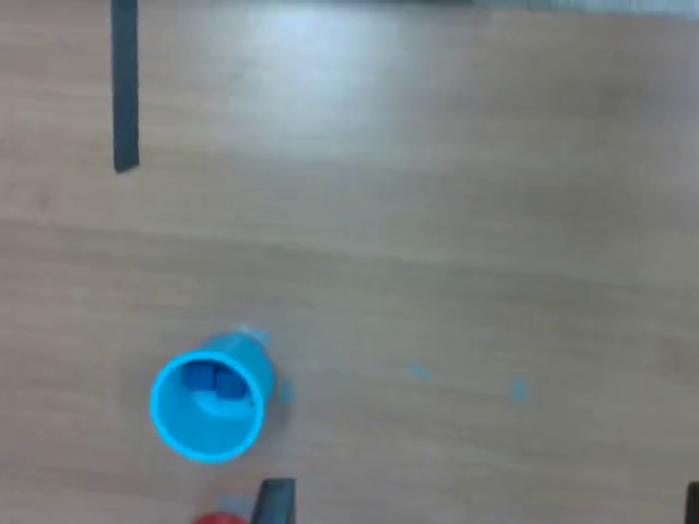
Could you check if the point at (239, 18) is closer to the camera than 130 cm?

Yes.

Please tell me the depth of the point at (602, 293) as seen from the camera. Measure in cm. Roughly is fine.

About 58 cm.

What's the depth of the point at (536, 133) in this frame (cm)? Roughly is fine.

About 56 cm.

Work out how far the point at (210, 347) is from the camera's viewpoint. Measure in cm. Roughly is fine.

About 58 cm.

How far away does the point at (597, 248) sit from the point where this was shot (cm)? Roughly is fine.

About 58 cm.

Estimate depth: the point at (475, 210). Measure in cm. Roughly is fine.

About 58 cm.

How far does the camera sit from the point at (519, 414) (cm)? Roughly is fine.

About 61 cm.

